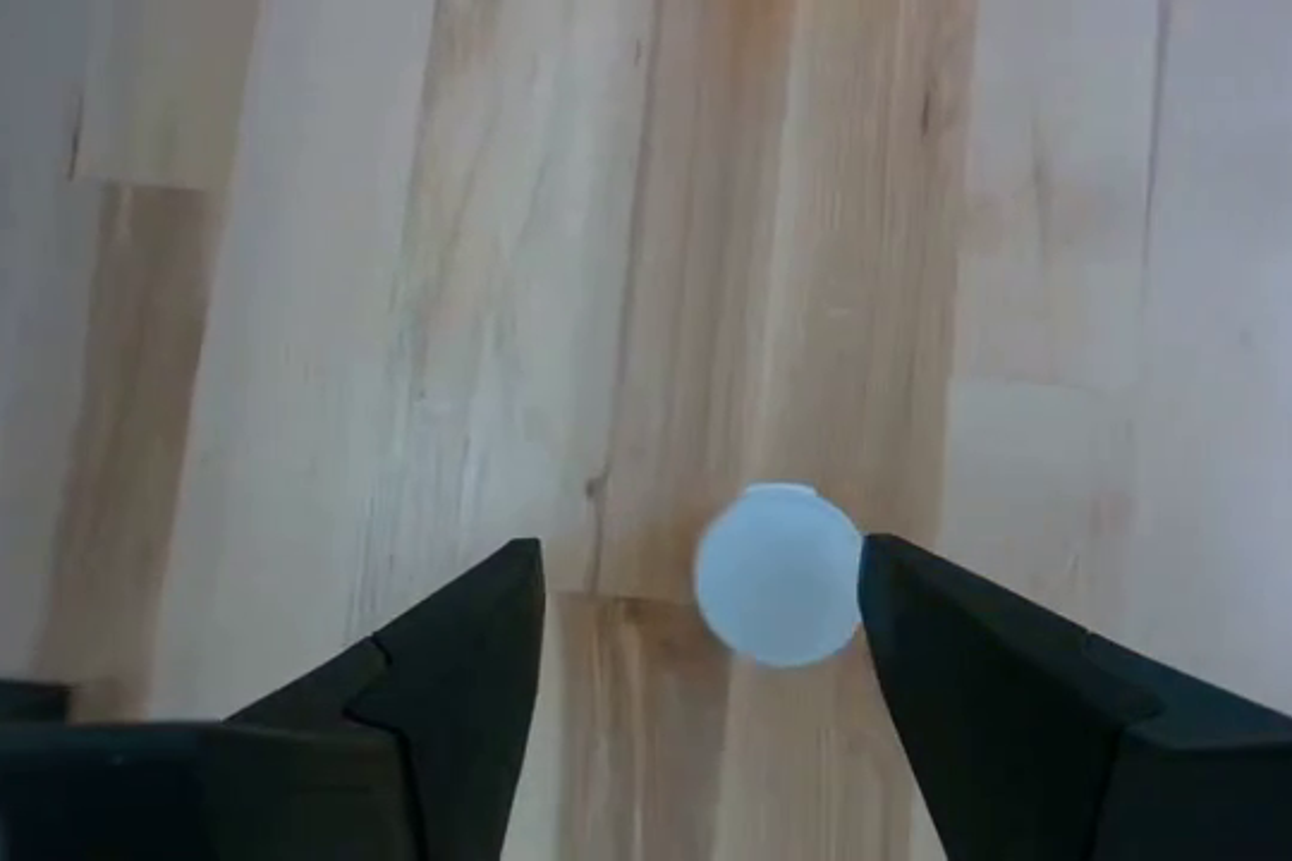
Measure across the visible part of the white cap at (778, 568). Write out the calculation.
Physical span ≈ 2.7 cm
Endpoints: (776, 668), (781, 484)
Span in the image = sqrt((781 - 776)^2 + (668 - 484)^2) = 184 px
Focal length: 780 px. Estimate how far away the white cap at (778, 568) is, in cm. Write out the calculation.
Distance from the camera = focal length * physical span / span in the image = 780 * 2.7 / 184 = 11.4 cm
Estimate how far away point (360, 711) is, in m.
0.061
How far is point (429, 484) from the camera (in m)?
0.179
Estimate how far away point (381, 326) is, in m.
0.183
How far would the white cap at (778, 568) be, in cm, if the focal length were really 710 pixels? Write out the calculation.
Distance from the camera = focal length * physical span / span in the image = 710 * 2.7 / 184 = 10.4 cm
